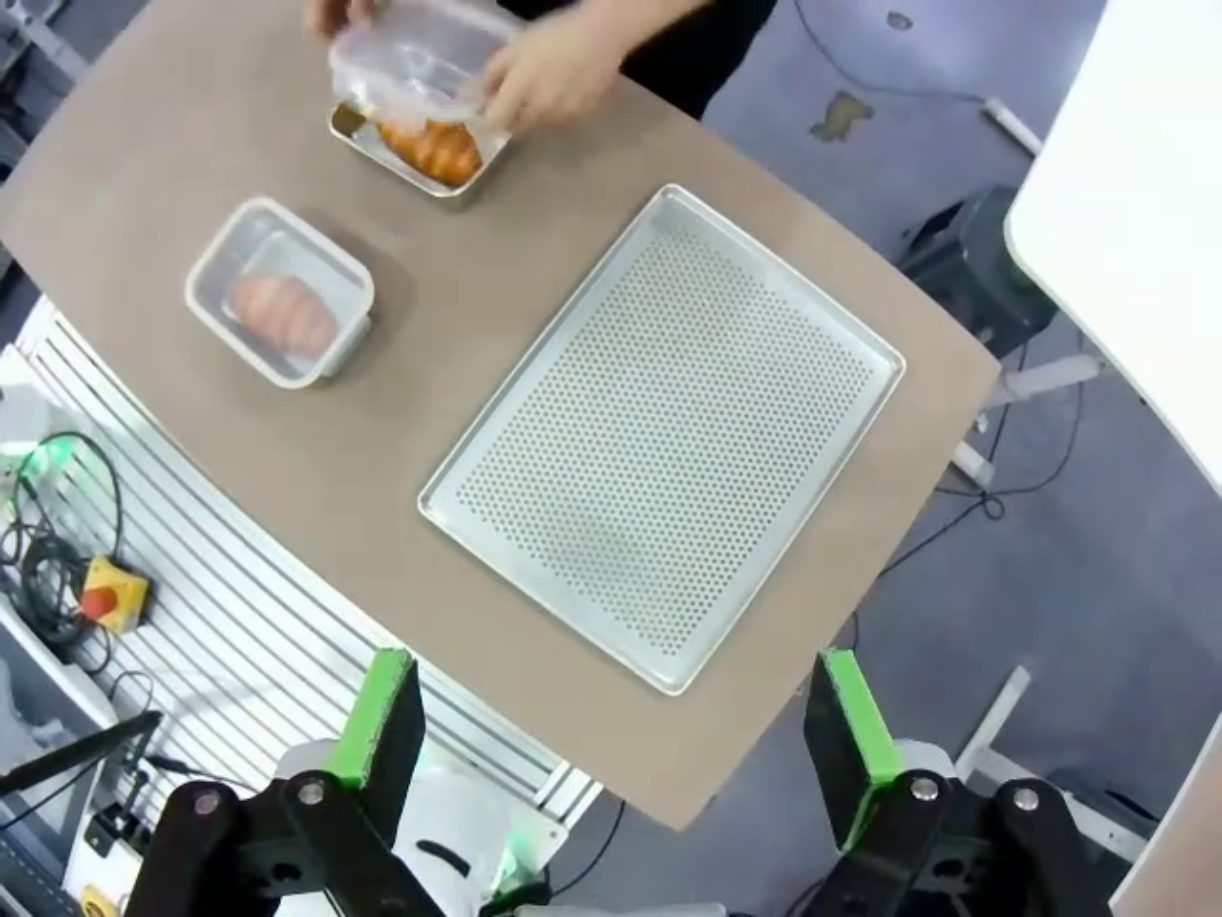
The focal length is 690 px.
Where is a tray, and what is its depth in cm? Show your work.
Position in the image: (669, 430)
Edge pixels: (542, 606), (793, 267)
Apparent span = √((793 - 542)² + (606 - 267)²) = 422 px
Physical span ≈ 41.2 cm
Distance = focal length · physical span / apparent span = 690 · 41.2 / 422 = 67.4 cm
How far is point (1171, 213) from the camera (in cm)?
69.9
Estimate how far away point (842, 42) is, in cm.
163.2
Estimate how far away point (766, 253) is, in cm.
65.2
